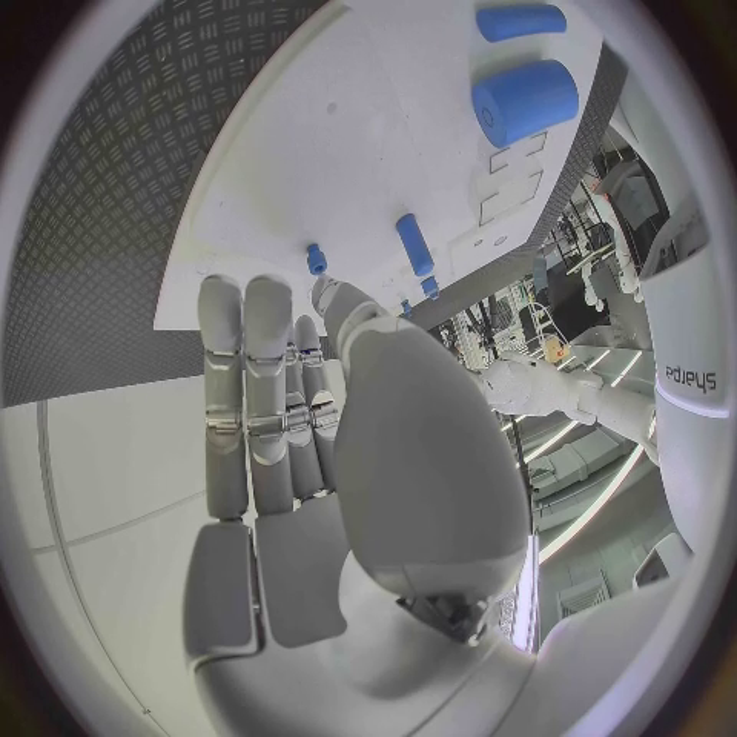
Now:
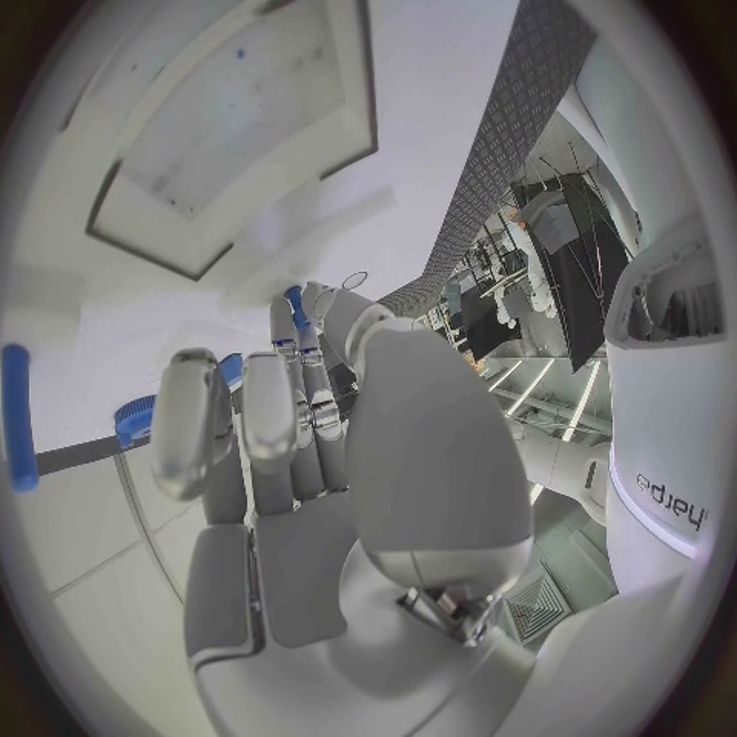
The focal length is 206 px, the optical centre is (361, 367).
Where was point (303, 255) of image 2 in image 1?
[495, 206]
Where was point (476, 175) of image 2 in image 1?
[566, 170]
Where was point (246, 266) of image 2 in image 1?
[477, 205]
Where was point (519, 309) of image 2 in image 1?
[607, 290]
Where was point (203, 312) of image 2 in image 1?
[443, 226]
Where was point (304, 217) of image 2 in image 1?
[505, 189]
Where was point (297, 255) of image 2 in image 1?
[494, 205]
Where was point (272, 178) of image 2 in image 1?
[511, 174]
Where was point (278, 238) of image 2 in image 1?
[494, 196]
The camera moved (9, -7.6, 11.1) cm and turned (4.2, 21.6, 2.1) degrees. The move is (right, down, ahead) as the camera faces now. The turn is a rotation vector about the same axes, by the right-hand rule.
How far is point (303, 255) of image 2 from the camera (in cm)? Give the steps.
Match in image 1: (495, 206)
Lens distortion: too large to triangulate
Depth ≈ 9.3 cm
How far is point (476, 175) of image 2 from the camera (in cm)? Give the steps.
Match in image 1: (566, 170)
Lens distortion: too large to triangulate
Depth ≈ 10.0 cm
